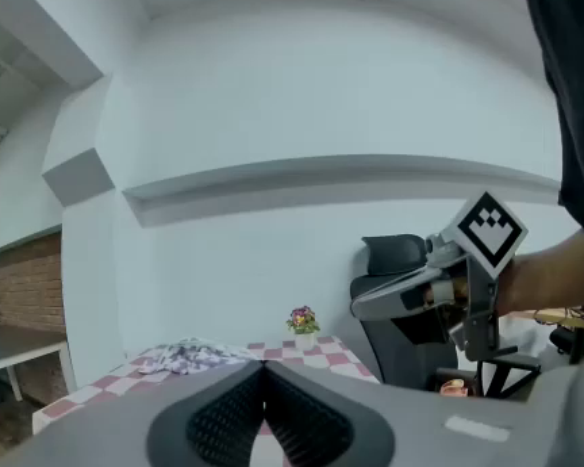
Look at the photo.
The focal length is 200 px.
Q1. Can you tell how far pixel (x=284, y=355) is from the camera?
A) 24.3in
B) 11.7in
C) 50.6in
A1. A) 24.3in

Q2. What's the distance to pixel (x=372, y=252) from the camera position?
A) 30.5in
B) 45.3in
C) 20.6in
A2. A) 30.5in

Q3. What's farther from the viewpoint: pixel (x=166, y=333) or pixel (x=334, y=405)?
A) pixel (x=166, y=333)
B) pixel (x=334, y=405)
A3. A) pixel (x=166, y=333)

Q4. Find the depth of pixel (x=87, y=167).
A) 24.3in
B) 12.4in
C) 8.8in
D) 17.3in
A4. A) 24.3in

Q5. Could you estimate how far pixel (x=268, y=144) is from the camera?
A) 31.9in
B) 89.2in
C) 63.3in
D) 44.9in
A5. A) 31.9in

